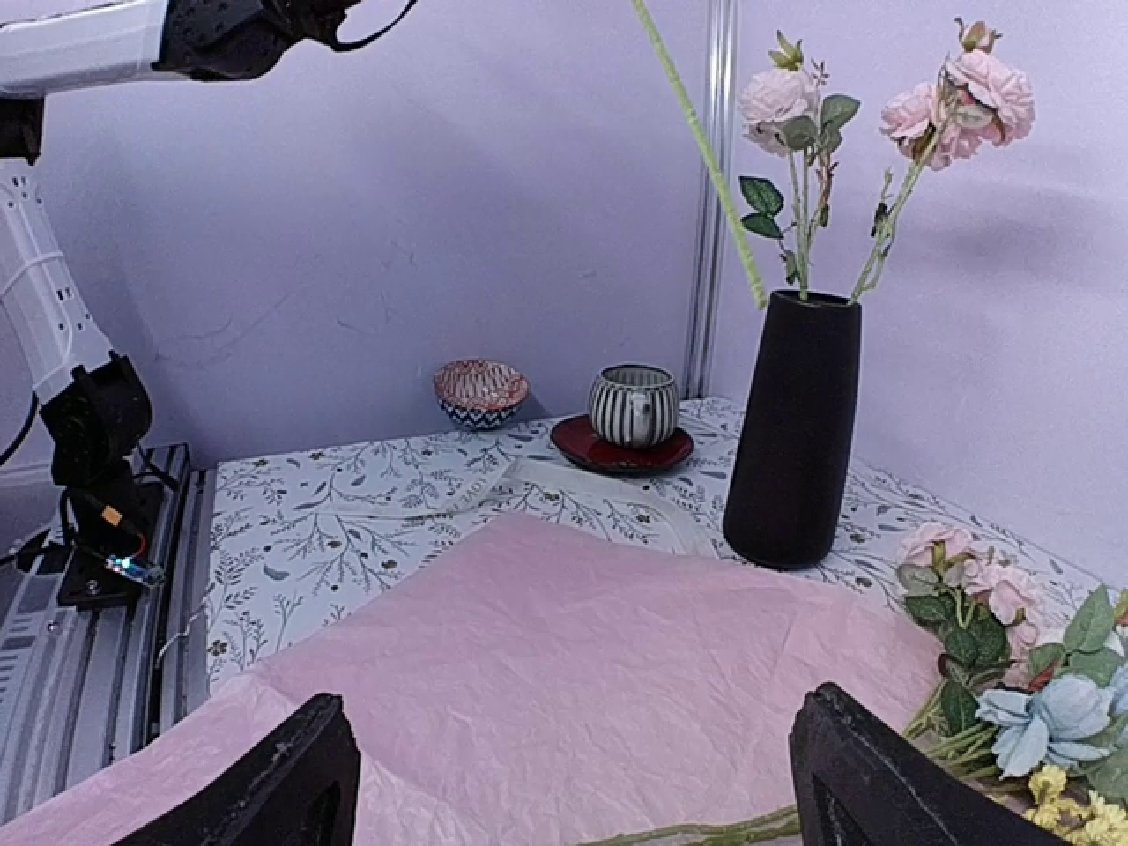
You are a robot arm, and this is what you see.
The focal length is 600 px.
Does the width of the small bowl @ (480, 392) exceed 5 inches? Write 1 for yes and 0 for no.
0
narrower than 9 inches, the mug @ (631, 406)? Write 1 for yes and 0 for no.
1
Is it the black vase @ (794, 459) or the pink wrapping paper @ (561, 686) that's closer to the camera?
The pink wrapping paper.
